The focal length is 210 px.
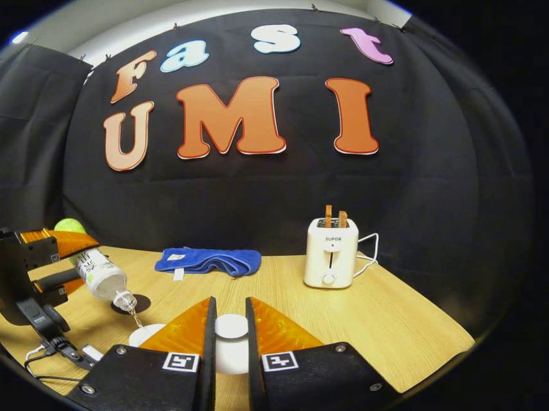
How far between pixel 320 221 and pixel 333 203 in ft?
0.30

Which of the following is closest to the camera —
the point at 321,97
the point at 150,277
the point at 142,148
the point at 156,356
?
the point at 156,356

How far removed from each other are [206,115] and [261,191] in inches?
14.26

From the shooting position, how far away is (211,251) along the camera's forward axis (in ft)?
2.15

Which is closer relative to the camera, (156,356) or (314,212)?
(156,356)

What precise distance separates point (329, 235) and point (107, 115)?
3.535ft

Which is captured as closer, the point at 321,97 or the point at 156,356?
the point at 156,356

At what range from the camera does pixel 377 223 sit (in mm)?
614

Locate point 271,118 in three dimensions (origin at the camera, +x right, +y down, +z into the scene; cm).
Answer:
(0.5, -31.6, 60.2)

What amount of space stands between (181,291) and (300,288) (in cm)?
29.5

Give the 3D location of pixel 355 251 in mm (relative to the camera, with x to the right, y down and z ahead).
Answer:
(188, 113, 429)

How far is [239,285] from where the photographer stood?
48.5 centimetres

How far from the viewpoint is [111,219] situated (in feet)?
2.19

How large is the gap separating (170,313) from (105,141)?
0.87 m

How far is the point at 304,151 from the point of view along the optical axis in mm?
610

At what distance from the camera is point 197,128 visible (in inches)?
24.70

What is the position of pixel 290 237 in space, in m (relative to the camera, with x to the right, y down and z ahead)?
(0.056, 0.120, 0.668)

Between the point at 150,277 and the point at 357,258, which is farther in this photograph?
the point at 357,258

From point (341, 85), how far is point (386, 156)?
297mm

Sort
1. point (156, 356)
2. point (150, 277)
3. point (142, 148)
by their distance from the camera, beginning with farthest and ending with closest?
point (142, 148) > point (150, 277) > point (156, 356)

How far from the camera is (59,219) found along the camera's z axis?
1.870 feet

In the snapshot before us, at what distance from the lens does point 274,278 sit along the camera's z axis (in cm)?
52.7

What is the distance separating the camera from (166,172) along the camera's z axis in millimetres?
650
